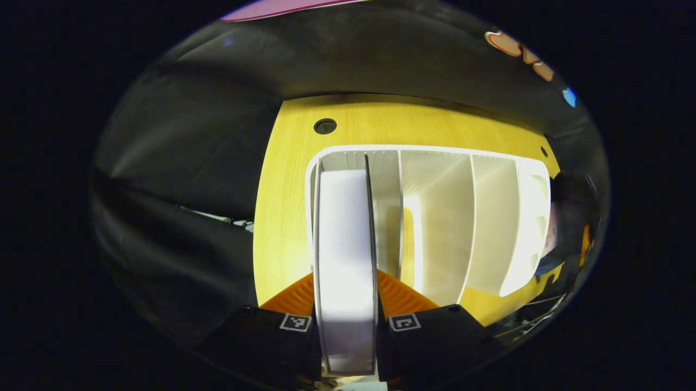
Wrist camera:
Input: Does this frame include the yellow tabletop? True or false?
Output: True.
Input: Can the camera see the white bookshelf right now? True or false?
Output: True.
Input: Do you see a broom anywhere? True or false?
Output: False.
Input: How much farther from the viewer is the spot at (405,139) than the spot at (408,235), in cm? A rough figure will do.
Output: Depth difference is 6 cm.
